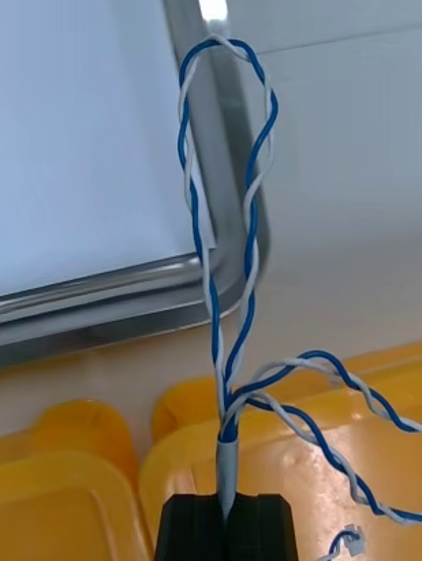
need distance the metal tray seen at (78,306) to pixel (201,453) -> About 9.1 cm.
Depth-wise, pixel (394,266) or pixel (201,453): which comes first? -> Pixel (201,453).
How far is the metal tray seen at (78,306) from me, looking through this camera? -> About 25.9 cm.
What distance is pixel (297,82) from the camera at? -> About 26.1 cm.
